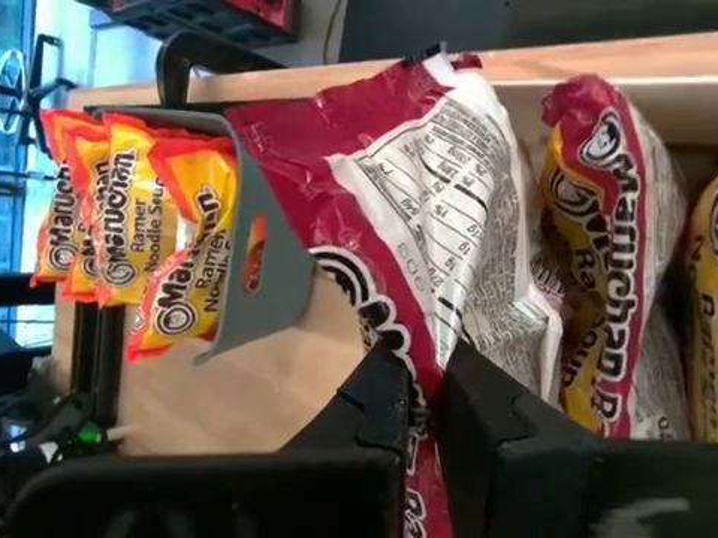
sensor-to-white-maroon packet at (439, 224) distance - 96 mm
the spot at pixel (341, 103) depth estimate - 101 mm
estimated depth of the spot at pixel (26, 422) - 556 mm
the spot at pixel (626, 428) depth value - 117 mm
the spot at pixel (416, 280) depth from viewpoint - 89 mm
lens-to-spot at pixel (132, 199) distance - 305 mm
